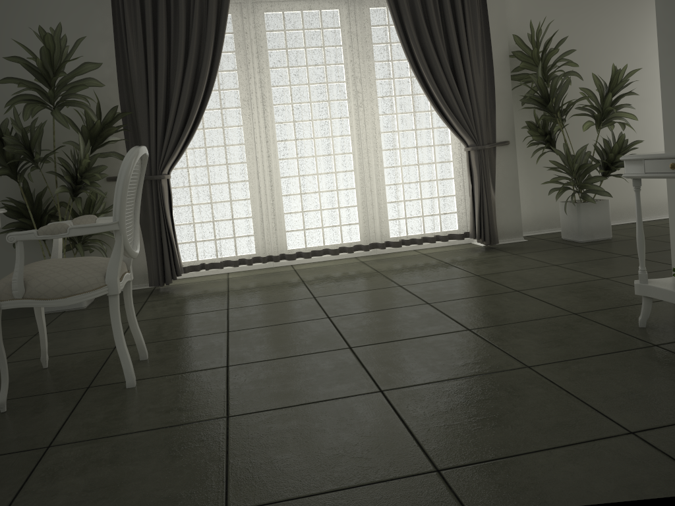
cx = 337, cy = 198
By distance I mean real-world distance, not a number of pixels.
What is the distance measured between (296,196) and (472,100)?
5.85 ft

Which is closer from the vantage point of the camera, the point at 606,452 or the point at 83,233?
the point at 606,452

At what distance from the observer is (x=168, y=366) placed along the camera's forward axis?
2788 mm

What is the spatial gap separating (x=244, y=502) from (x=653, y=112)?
6.09m

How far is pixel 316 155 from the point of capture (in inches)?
204

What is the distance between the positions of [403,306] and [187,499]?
2080 mm

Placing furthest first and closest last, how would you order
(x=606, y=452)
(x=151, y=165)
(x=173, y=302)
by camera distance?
1. (x=151, y=165)
2. (x=173, y=302)
3. (x=606, y=452)

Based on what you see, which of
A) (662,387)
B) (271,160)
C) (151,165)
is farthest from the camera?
(271,160)

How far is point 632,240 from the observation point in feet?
16.6

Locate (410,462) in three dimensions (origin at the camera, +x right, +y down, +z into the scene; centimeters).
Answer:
(21, 77, 170)

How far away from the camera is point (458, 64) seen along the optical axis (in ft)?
16.9

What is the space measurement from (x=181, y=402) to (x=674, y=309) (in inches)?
95.4

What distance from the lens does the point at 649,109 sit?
6159mm

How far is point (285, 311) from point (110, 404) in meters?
1.44

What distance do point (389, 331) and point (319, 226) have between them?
224 centimetres

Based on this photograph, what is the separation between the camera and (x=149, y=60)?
4.67m

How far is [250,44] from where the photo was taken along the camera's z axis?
503 centimetres

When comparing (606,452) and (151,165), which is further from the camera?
(151,165)

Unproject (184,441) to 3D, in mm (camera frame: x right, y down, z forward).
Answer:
(-518, 824, 1967)

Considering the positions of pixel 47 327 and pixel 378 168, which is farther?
pixel 378 168

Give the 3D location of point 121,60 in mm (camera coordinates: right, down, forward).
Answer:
(-1759, -1123, 4741)

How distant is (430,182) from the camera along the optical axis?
5314 millimetres

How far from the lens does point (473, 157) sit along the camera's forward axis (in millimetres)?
5184
